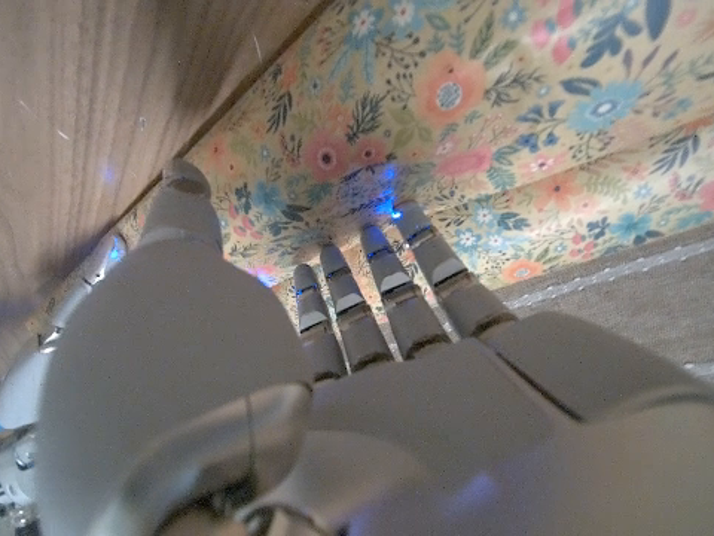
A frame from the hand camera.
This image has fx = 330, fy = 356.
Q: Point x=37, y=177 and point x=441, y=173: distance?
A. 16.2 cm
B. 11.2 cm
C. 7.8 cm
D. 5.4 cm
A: A
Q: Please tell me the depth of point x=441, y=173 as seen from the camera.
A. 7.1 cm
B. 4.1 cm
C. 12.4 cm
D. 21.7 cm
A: C
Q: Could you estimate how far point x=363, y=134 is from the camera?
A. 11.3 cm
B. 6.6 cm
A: A
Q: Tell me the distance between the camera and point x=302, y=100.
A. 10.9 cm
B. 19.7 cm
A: A
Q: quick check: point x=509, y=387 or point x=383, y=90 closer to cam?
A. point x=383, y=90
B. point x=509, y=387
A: B
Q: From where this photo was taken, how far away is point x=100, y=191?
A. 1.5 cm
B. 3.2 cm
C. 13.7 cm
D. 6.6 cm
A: C
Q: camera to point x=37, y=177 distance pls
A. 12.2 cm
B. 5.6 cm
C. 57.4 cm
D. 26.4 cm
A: A
